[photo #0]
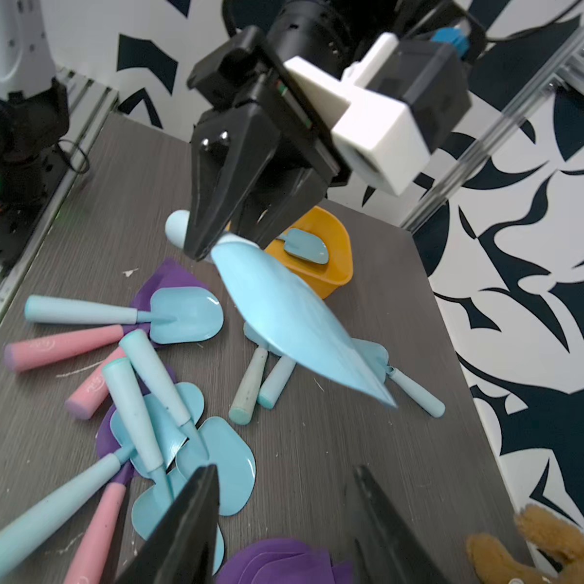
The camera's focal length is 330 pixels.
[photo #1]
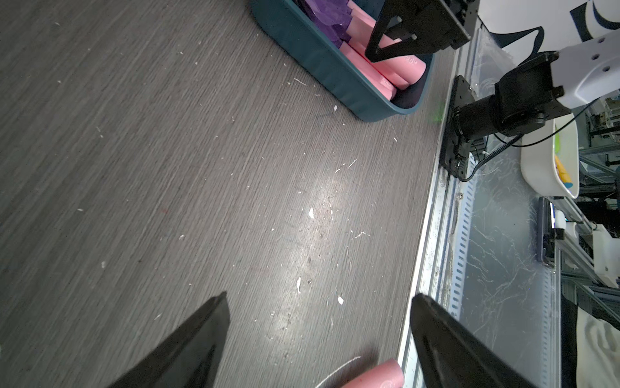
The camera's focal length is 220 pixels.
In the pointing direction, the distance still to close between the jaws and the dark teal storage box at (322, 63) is 215 mm.
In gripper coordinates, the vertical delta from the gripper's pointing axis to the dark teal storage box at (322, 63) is 93 mm up.
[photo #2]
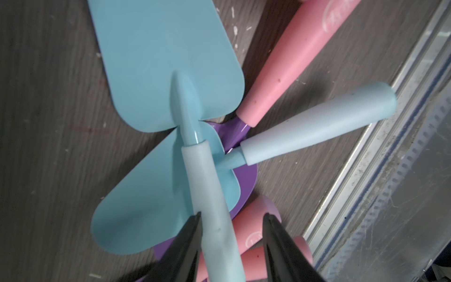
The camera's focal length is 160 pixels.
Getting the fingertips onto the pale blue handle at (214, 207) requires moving 8 mm to the left, 15 mm up and 1 mm back.
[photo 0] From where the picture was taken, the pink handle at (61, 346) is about 321 mm away.
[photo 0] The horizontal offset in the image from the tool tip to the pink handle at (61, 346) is 224 mm to the left.
